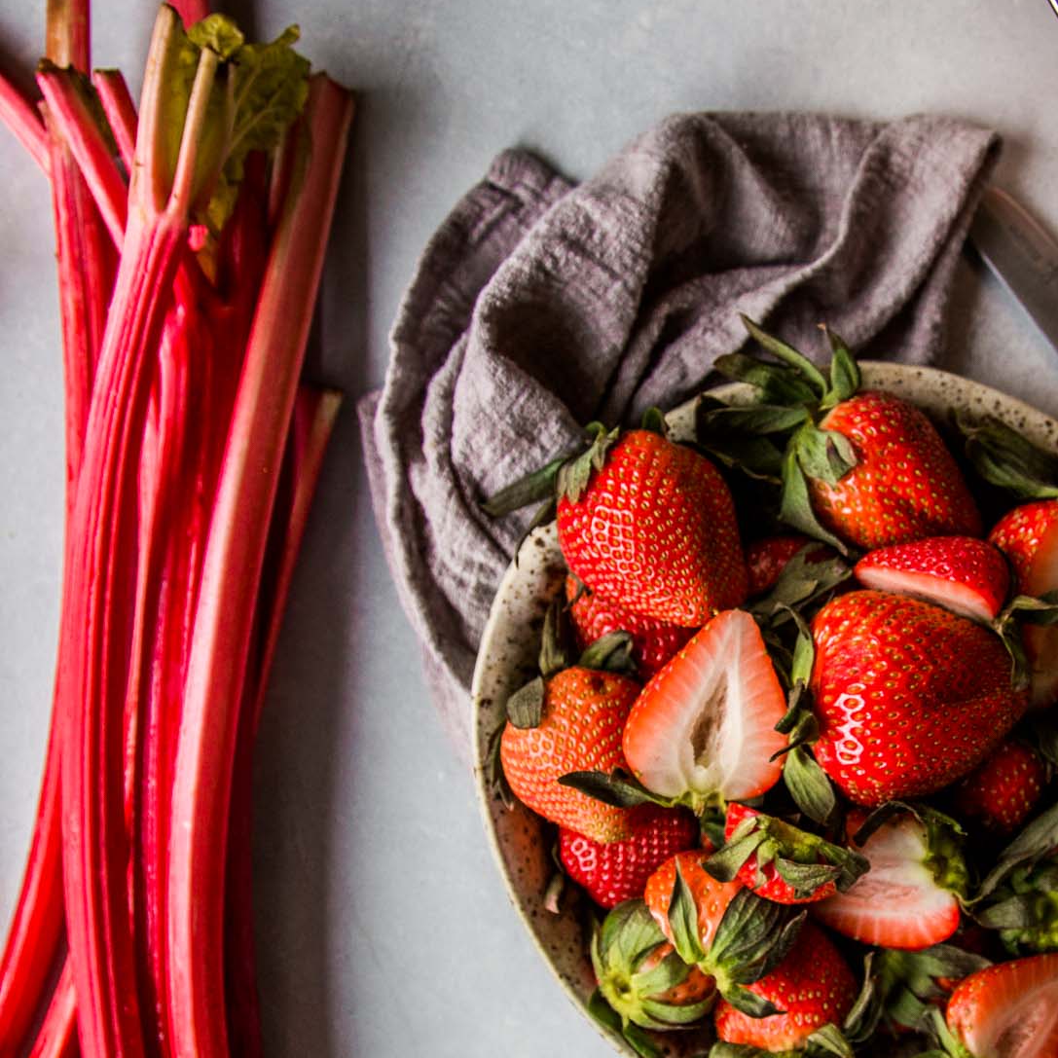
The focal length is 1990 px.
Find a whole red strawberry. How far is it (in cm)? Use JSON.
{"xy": [840, 448], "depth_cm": 41.8}
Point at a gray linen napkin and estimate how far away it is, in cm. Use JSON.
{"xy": [648, 338], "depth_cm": 48.5}
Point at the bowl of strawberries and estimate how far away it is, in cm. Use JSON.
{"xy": [850, 743], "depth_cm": 40.0}
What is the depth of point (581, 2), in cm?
51.2
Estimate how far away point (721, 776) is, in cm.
40.9
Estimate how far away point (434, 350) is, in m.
0.494
